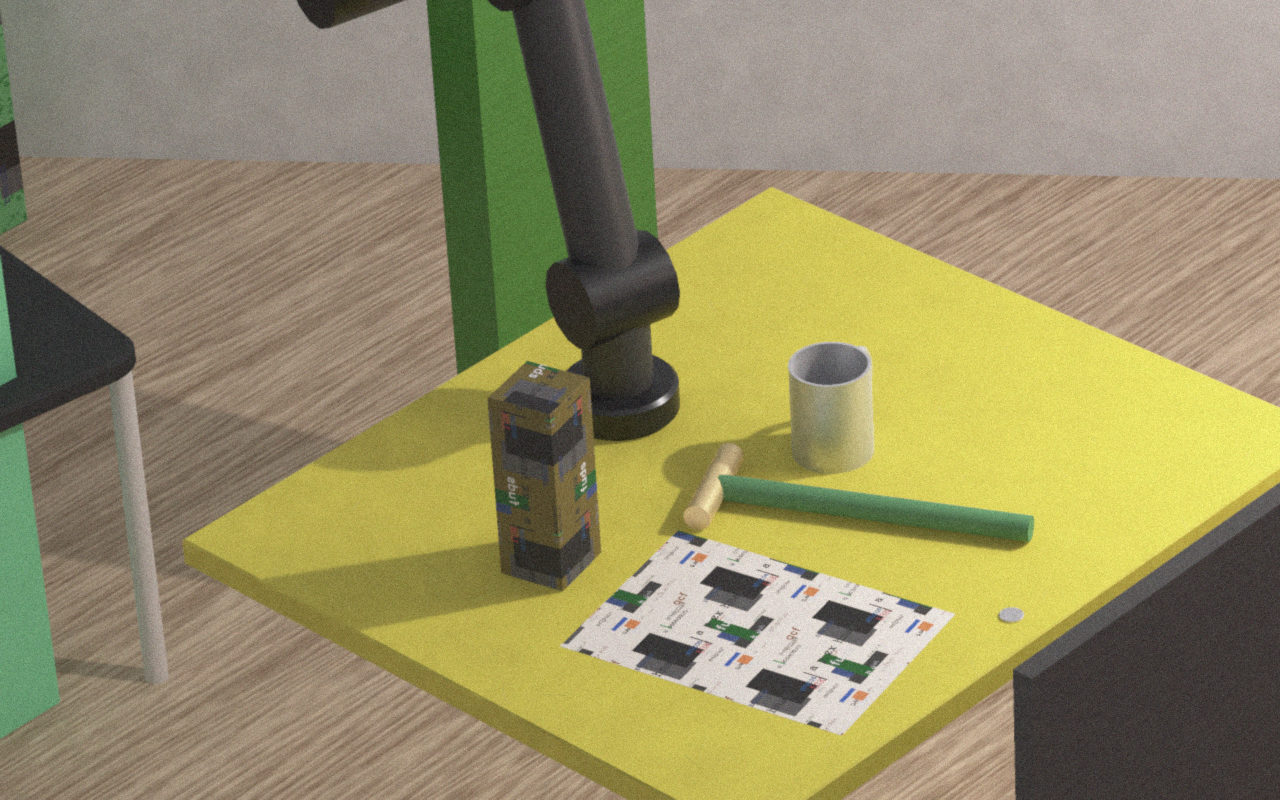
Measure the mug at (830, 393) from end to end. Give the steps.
Actual span: about 12.6 cm
Opposite edges: (829, 342), (832, 473)
Span in the image = sqrt((832 - 829)^2 + (473 - 342)^2) = 131 px
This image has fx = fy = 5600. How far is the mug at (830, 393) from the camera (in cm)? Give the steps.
Depth = focal length * actual span / span in the image = 5600 * 12.6 / 131 = 538.6 cm
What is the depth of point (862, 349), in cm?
536.4
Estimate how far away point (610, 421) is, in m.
5.39
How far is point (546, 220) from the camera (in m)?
6.42
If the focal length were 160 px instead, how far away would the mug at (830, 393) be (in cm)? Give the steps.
Depth = focal length * actual span / span in the image = 160 * 12.6 / 131 = 15.4 cm
